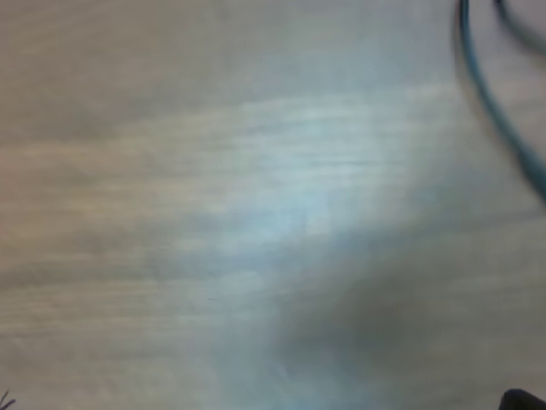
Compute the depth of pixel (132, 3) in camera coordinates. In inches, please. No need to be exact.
about 11 in
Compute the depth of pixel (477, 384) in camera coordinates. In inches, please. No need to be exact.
about 10 in
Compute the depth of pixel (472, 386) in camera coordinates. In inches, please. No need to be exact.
about 10 in
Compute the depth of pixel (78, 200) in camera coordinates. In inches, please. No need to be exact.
about 11 in
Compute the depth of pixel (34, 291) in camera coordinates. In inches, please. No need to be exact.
about 11 in
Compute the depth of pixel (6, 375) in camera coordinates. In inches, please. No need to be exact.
about 11 in
